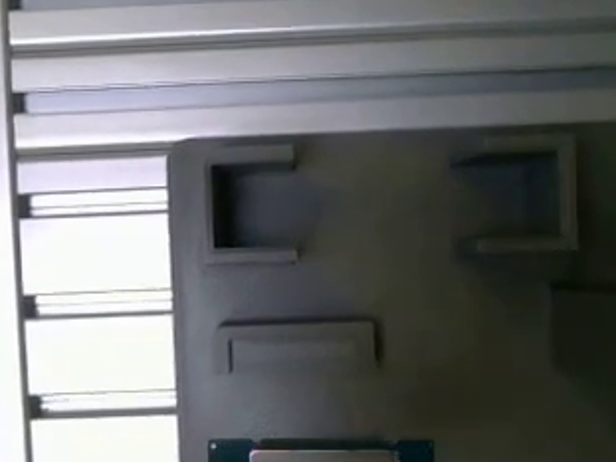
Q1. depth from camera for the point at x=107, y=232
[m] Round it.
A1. 0.30 meters

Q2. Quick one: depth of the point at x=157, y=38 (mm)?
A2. 305 millimeters

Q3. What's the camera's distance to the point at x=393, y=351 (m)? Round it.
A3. 0.30 meters

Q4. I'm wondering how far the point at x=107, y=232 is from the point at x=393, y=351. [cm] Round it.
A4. 12 centimeters

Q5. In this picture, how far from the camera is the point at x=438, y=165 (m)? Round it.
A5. 0.30 meters

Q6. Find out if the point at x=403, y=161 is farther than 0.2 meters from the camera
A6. yep

